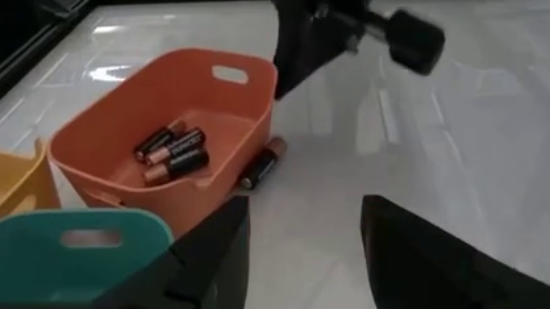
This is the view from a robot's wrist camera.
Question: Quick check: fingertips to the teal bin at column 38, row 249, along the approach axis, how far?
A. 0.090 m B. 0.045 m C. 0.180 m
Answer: A.

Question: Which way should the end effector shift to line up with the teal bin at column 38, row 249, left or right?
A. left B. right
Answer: A.

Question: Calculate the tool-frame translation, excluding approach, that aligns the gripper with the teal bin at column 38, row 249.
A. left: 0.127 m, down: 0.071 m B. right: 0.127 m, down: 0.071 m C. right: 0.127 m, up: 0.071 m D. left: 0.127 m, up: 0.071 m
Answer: A.

